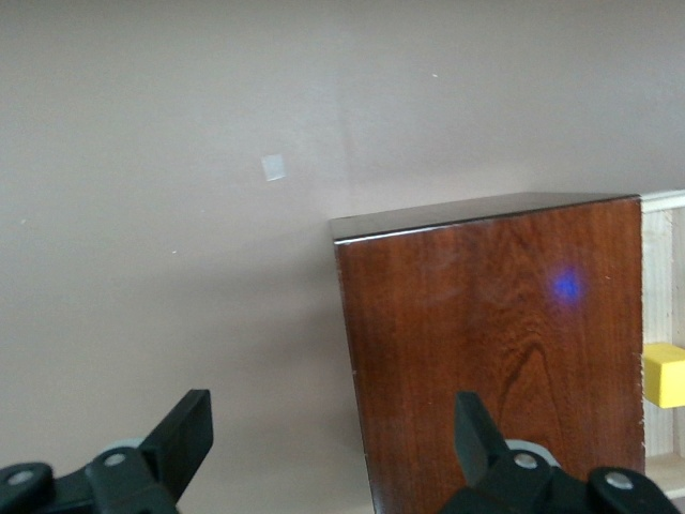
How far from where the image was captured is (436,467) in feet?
1.202

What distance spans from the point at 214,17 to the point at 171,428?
50.4 centimetres

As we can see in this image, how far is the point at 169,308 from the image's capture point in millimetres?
540

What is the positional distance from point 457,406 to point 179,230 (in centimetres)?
46.2

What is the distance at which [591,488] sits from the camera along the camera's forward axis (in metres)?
0.099

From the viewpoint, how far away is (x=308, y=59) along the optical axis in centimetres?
49.9

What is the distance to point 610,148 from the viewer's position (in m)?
0.541

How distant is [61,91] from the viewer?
1.598 ft

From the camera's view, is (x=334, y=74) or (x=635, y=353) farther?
(x=334, y=74)

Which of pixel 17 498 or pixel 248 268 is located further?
pixel 248 268

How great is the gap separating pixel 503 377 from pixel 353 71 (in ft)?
1.264

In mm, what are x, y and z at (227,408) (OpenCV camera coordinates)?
(-163, 202, 568)

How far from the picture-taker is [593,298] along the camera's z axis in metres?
0.350

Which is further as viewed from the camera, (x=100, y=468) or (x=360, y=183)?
(x=360, y=183)

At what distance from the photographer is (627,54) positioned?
0.522 m

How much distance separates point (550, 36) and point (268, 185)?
0.399 m

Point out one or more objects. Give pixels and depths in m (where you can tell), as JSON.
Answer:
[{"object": "block", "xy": [666, 374]}, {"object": "box", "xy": [493, 343], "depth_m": 0.350}]

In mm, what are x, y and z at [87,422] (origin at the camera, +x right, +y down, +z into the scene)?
(-352, 219, 559)
